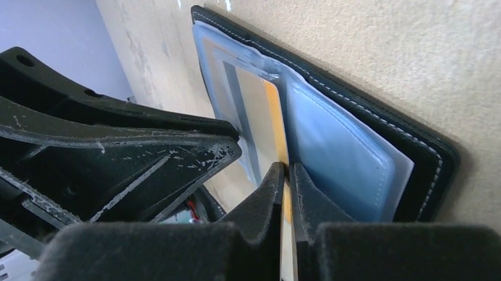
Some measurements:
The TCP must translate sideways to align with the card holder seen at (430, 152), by 4 centimeters right.
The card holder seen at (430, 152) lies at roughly 8 centimeters from the camera.
